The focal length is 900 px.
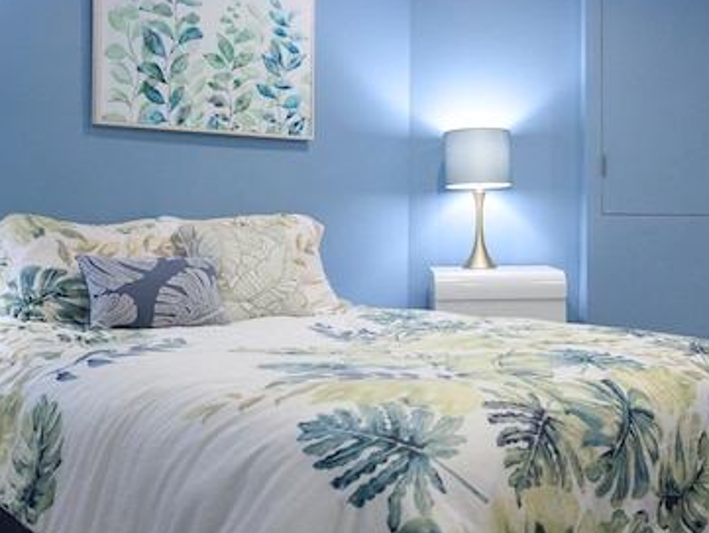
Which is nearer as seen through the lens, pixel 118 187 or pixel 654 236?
pixel 118 187

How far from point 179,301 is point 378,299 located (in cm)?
158

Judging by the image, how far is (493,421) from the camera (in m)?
1.40

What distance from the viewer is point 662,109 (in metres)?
3.86

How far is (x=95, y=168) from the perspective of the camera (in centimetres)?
322

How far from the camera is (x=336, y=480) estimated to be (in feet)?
4.06

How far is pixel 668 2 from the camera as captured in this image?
12.7 feet

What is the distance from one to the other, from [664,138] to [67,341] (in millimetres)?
2711

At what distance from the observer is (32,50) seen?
10.1ft

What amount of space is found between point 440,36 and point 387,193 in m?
0.77

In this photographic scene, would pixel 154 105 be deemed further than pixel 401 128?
No

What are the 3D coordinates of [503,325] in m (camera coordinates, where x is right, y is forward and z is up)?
(0.42, 2.49, -0.17)

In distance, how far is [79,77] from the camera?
3.18 m

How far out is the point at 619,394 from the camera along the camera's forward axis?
5.36 feet

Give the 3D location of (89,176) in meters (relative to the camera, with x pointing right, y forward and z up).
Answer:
(-0.92, 3.20, 0.31)

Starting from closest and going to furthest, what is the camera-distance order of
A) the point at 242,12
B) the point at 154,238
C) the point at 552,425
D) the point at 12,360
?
the point at 552,425
the point at 12,360
the point at 154,238
the point at 242,12

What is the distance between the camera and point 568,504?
4.70ft

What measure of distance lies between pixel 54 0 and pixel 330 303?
4.50 feet

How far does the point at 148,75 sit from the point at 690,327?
248cm

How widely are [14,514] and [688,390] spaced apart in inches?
55.5

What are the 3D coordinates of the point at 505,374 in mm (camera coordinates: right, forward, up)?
(287, 1682, -205)

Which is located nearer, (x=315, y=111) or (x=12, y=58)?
(x=12, y=58)

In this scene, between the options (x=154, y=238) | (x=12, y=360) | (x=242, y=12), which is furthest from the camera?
(x=242, y=12)
